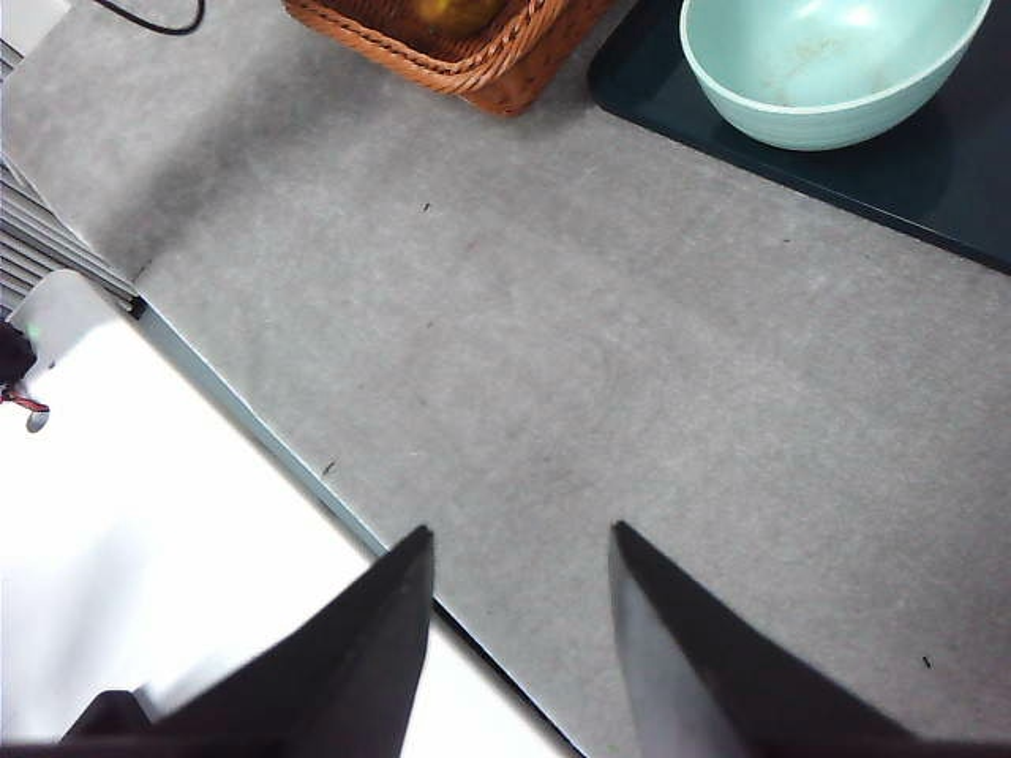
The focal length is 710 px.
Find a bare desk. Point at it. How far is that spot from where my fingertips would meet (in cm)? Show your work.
Where the fingertips would meet: at (523, 548), depth ≈ 12.3 cm
Bare desk: at (632, 363), depth ≈ 33.0 cm
Forward = object depth − fingertip depth = 33.0 − 12.3 = 20.7 cm
Right of the fingertips ≈ 5.2 cm
Down from the fingertips ≈ -3.6 cm
Total distance = √(forward² + right² + down²) = √(20.7² + 5.2² + (-3.6)²) = 21.6 cm
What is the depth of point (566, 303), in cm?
35.3
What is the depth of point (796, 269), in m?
0.320
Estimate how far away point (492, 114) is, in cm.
41.9
